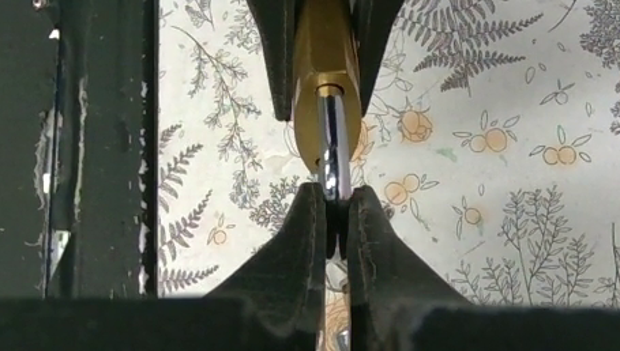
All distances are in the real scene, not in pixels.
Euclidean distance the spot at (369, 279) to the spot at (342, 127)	5.8 cm
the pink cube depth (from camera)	pink cube not visible
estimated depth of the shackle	13.7 cm
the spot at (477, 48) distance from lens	32.4 cm
